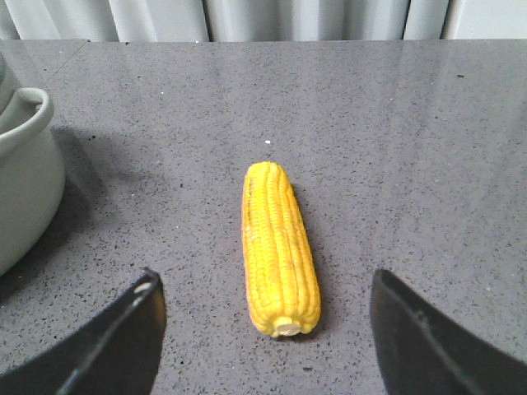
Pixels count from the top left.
how far from the corn seen at column 281, row 277 are the gripper tips right now
I need it in centimetres. Roughly is fine.
Answer:
15
